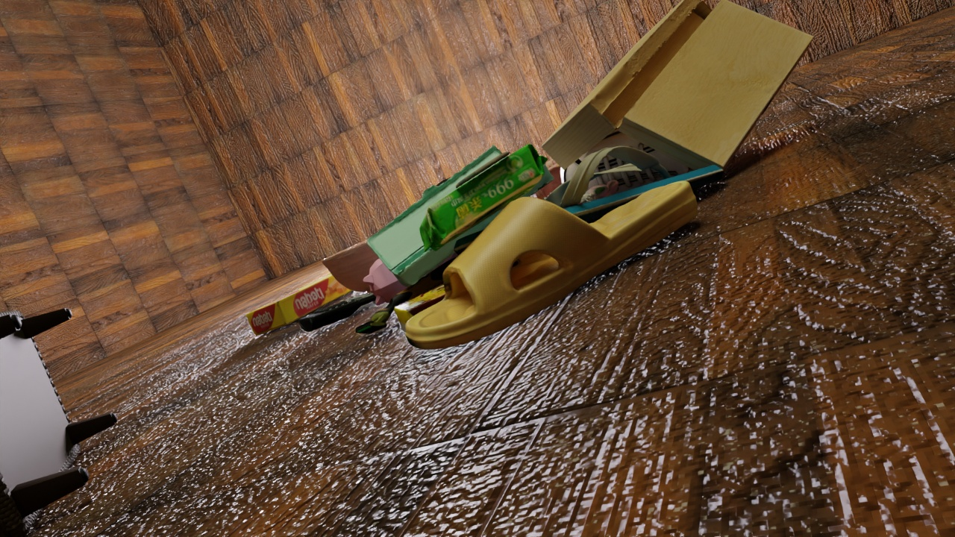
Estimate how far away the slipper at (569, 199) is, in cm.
66.5
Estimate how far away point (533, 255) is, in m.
0.495
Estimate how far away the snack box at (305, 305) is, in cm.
114.8
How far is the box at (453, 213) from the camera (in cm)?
72.7
